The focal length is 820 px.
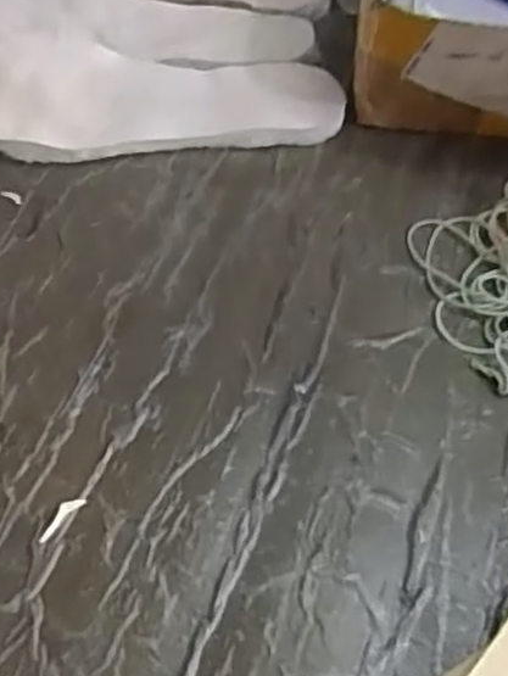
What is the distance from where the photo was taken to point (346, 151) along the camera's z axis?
1.704ft

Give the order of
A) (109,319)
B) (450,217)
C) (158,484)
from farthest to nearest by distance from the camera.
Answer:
(450,217), (109,319), (158,484)

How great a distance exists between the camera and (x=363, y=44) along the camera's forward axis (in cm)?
49.5

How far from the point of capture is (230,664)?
33.4 centimetres

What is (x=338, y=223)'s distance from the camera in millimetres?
484

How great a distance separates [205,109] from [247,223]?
3.62 inches

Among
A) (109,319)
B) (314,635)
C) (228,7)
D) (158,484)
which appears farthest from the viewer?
(228,7)

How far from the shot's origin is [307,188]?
49.8cm

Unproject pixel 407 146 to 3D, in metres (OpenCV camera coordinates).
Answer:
(0.097, -0.122, 0.523)

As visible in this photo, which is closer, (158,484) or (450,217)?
(158,484)

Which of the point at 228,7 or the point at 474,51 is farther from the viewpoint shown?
the point at 228,7

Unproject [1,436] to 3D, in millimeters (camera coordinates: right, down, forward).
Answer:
(-121, 47, 389)

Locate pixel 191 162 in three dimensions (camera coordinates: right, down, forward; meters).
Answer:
(-0.039, -0.111, 0.511)

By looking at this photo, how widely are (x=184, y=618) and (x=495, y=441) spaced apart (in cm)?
16.8

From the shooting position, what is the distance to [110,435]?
0.394 m

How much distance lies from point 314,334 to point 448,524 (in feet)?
0.389

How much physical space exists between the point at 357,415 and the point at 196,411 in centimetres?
7.8

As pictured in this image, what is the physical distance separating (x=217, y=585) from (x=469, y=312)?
0.197 meters

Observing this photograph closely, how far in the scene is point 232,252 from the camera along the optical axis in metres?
0.463

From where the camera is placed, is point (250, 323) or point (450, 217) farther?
point (450, 217)

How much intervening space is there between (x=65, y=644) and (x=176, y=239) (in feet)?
0.744

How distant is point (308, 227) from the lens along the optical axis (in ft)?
1.576

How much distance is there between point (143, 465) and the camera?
0.384m
